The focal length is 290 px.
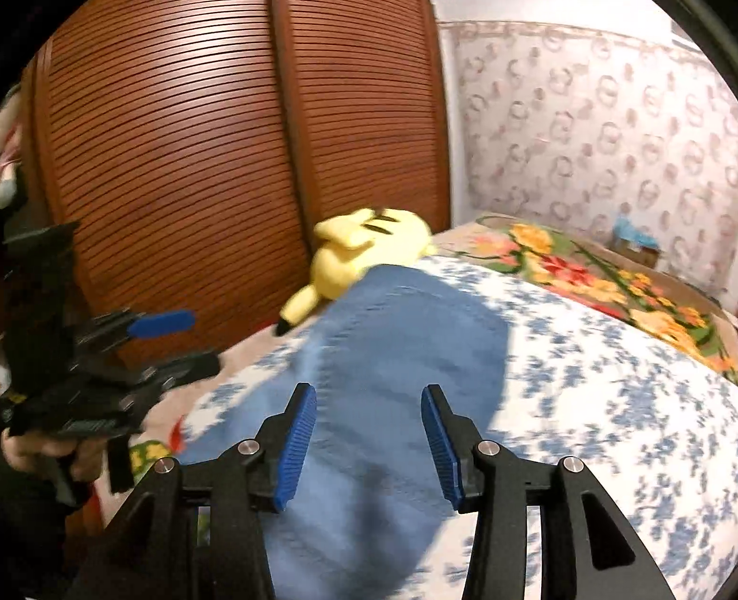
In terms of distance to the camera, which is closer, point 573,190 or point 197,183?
point 197,183

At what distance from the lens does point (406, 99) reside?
869mm

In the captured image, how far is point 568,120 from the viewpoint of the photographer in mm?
1240

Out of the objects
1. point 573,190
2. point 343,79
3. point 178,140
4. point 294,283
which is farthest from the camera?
point 573,190

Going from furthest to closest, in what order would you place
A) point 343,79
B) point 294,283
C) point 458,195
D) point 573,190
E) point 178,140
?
point 458,195 > point 573,190 > point 294,283 > point 343,79 > point 178,140

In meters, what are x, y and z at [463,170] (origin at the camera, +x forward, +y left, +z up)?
(1.921, -0.673, 0.925)

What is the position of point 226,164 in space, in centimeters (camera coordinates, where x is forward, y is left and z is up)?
(62.9, 34.8, 34.2)

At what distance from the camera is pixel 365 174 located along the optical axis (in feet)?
2.873

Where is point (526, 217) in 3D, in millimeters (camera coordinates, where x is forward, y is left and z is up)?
(1748, -1046, 561)

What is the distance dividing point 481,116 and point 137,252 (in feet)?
6.578

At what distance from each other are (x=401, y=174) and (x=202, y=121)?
2.195 feet

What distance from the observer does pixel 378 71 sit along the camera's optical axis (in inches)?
29.31

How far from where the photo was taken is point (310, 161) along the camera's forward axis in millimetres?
734

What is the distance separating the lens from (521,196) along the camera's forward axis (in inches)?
67.16

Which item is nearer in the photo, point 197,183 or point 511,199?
point 197,183

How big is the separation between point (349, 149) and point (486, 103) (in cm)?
139.6

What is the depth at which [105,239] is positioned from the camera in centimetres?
46.7

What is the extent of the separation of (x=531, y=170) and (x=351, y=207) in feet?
4.584

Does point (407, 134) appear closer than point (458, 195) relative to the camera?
Yes

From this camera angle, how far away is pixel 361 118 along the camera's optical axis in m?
0.783

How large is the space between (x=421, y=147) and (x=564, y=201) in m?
1.134

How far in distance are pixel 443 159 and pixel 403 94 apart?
1.169 ft

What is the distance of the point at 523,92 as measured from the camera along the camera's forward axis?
1337 millimetres
